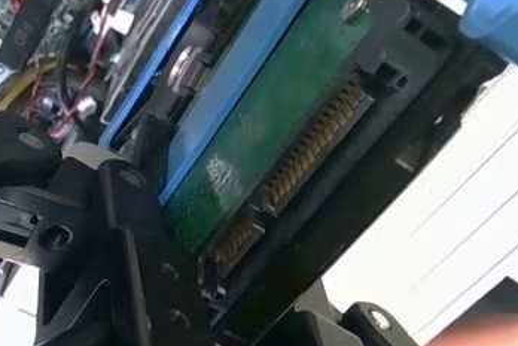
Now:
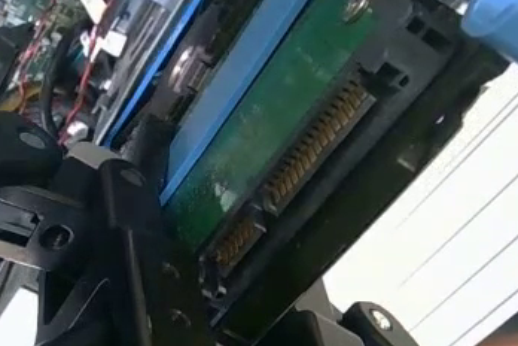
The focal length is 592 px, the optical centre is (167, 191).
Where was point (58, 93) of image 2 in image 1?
[71, 68]
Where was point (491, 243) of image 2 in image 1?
[473, 216]
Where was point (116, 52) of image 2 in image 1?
[124, 30]
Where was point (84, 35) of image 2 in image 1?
[94, 14]
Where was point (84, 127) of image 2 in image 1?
[92, 103]
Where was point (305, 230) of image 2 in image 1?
on the gripper
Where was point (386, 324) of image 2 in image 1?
on the gripper
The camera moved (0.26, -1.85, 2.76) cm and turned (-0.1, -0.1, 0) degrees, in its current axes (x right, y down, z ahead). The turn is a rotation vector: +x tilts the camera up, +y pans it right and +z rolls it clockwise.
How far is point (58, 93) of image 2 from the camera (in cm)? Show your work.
In image 1: (71, 68)
Lens distortion: small
With the camera's turn undone = (71, 68) rotated by (0.1, 0.1, 0) degrees = (72, 67)
Disparity in y = 67 − 93 = -26 px
Pixels from centre = 67 − 191 = -124 px
Depth = (focal length × move down − pixels from centre × move ahead) ÷ disparity = (592 × (-1.85) − (-124) × 2.76) ÷ (-26) = (-1095.2 − (-342.24)) ÷ (-26) = -752.96 ÷ (-26) = 29.0 cm
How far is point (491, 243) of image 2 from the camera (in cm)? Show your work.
In image 1: (473, 216)
Lens distortion: small
With the camera's turn undone = (473, 216) rotated by (0.1, 0.1, 0) degrees = (474, 215)
Disparity in y = 215 − 243 = -28 px
Pixels from centre = 215 − 191 = 24 px
Depth = (focal length × move down − pixels from centre × move ahead) ÷ disparity = (592 × (-1.85) − 24 × 2.76) ÷ (-28) = (-1095.2 − 66.24) ÷ (-28) = -1161.44 ÷ (-28) = 41.5 cm
